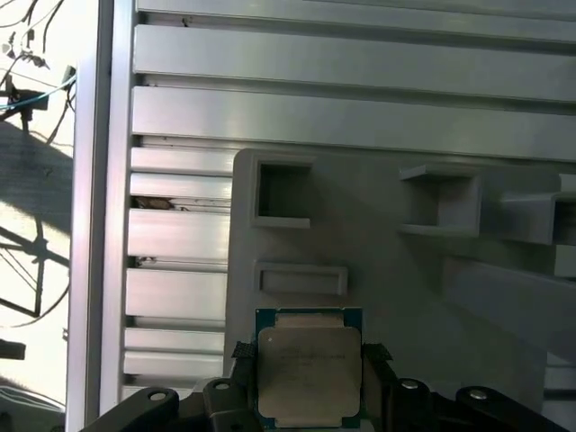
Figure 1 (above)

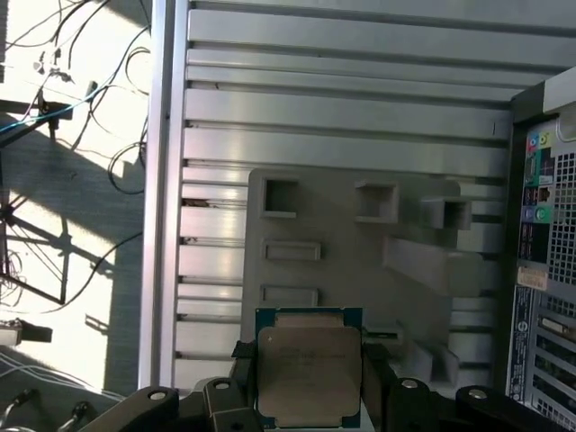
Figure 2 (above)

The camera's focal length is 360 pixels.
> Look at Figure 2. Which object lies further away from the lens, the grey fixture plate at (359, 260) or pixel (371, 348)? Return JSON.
{"result": "grey fixture plate at (359, 260)"}
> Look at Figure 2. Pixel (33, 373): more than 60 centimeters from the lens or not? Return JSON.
{"result": true}
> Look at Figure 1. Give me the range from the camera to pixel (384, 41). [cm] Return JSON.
{"result_cm": 23.2}
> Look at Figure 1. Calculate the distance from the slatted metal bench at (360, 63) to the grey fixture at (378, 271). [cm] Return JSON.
{"result_cm": 13.6}
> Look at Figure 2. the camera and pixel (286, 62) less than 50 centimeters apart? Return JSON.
{"result": true}
